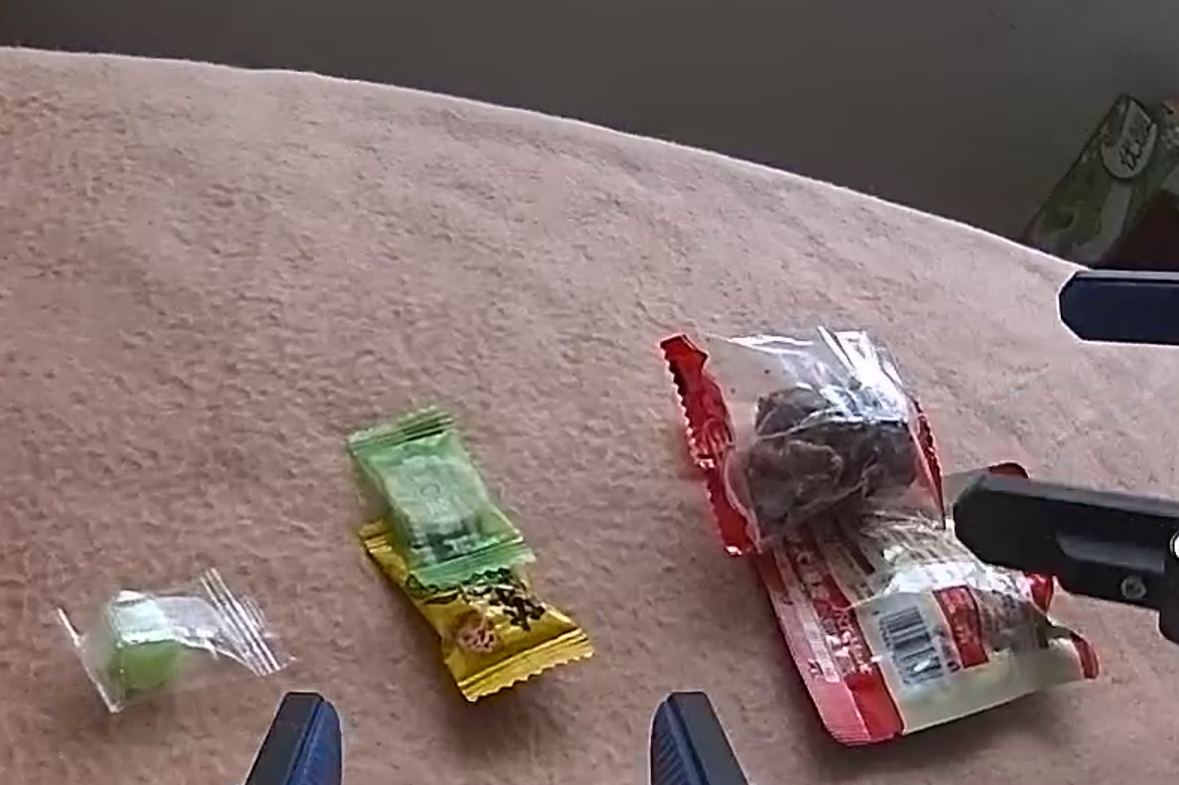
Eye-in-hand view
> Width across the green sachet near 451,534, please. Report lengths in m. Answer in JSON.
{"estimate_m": 0.023}
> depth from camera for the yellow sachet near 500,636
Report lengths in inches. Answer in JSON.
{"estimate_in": 6.8}
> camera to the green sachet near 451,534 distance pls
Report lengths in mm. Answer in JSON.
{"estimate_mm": 186}
